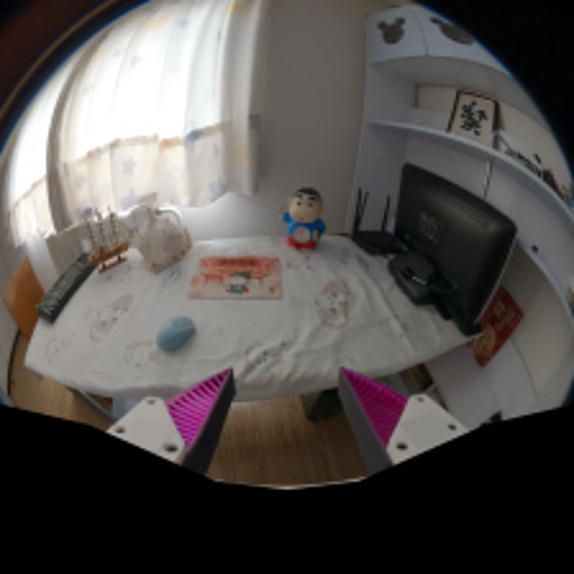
From this vantage point, how far off is the white-covered table at pixel (283,329)? Answer in a sentence.
The camera depth at the white-covered table at pixel (283,329) is 51.4cm.
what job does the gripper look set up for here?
probably tidying the desk
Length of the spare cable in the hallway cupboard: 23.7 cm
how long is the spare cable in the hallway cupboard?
23.7 cm
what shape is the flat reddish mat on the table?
rectangular
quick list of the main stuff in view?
mouse, mat, figurine, keyboard, model ship, router, monitor, curtains, shelves
How far back from the lens is the small light-blue mouse at pixel (175,334)? Answer in a sentence.
From where the picture was taken, the small light-blue mouse at pixel (175,334) is about 42.9cm away.
Tell me how much more distant the surface at (254,167) is than the spot at pixel (237,275). Answer in a sentence.
The extra depth of the surface at (254,167) over the spot at pixel (237,275) is 14.6cm.
Please determine how far apart the black monitor at pixel (457,237) and the small light-blue mouse at pixel (175,334) are. Answer in a sentence.
The segment joining the black monitor at pixel (457,237) and the small light-blue mouse at pixel (175,334) has a length of 73.9cm.
